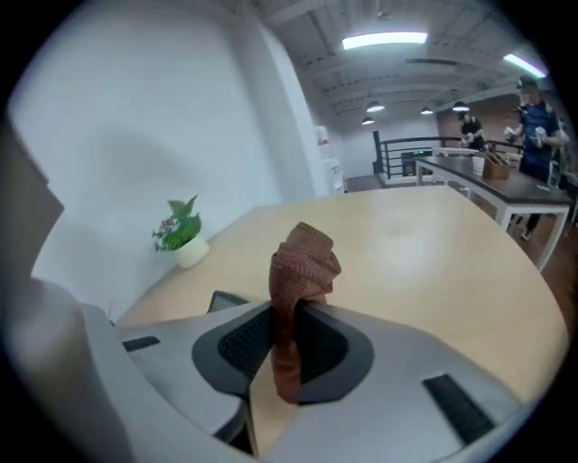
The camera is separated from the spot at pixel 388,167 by 96.2 inches.
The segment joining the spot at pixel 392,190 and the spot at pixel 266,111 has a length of 44.6 inches.
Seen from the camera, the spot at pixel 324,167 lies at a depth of 61.3 inches.
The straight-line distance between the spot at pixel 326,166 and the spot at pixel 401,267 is 67.2 inches.
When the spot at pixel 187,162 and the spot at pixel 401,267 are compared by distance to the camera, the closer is the spot at pixel 401,267.
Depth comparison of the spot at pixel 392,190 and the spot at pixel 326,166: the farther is the spot at pixel 326,166.
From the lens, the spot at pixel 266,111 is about 36.4 inches away.
